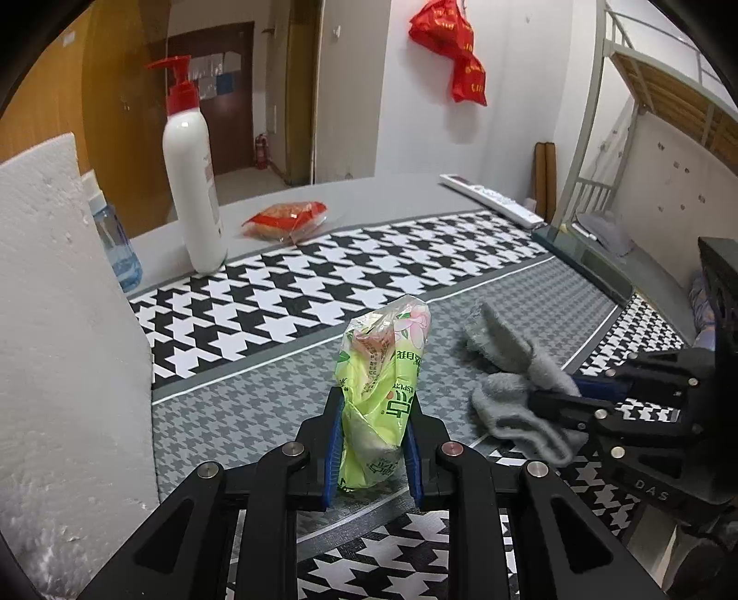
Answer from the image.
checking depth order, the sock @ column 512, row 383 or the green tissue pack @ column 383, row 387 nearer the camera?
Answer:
the green tissue pack
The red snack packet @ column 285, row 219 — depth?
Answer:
26.0 centimetres
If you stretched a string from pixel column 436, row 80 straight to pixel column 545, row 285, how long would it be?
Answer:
131.7 centimetres
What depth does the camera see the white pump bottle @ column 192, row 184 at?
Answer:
16.9 centimetres
